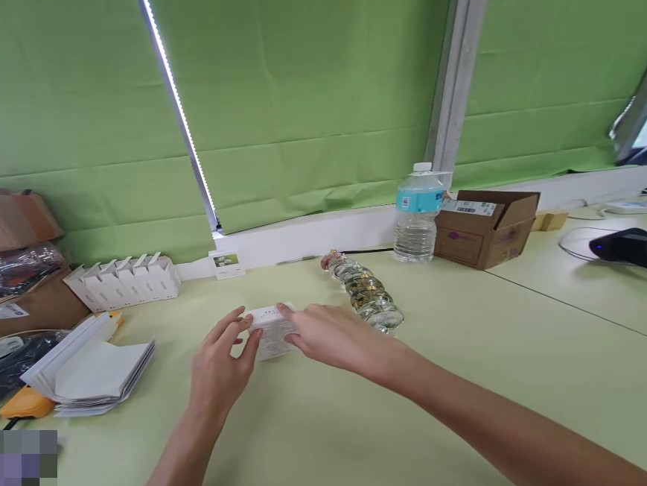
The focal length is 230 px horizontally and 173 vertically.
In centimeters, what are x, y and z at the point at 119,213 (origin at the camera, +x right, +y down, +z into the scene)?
(-50.1, -9.2, 46.6)

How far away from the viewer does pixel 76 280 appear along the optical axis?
1.351 ft

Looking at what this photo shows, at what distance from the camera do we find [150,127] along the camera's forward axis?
1.275ft

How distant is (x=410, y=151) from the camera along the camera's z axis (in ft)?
2.56

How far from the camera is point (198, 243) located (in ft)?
1.77

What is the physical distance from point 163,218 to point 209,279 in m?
0.25

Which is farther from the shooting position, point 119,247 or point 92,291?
point 119,247

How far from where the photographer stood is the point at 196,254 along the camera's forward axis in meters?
0.55

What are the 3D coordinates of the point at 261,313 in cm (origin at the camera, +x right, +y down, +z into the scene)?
(-9.5, 14.0, 35.0)

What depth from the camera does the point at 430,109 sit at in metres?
0.70

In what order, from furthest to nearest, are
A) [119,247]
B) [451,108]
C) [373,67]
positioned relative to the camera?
[451,108], [373,67], [119,247]

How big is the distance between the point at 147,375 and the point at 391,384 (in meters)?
0.38

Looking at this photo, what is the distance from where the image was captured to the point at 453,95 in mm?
659

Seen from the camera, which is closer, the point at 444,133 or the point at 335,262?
the point at 335,262

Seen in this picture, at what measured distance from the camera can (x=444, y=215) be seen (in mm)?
652

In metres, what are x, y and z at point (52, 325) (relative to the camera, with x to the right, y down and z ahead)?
(-0.580, 0.242, 0.393)

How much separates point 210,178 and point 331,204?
385mm

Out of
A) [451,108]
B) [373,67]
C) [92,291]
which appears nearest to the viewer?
[92,291]

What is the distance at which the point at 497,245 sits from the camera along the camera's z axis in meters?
0.62

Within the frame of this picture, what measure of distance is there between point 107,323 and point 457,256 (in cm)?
77.9

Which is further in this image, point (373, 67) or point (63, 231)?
point (373, 67)

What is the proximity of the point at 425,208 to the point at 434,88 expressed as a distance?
454mm

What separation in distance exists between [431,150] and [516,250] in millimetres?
410
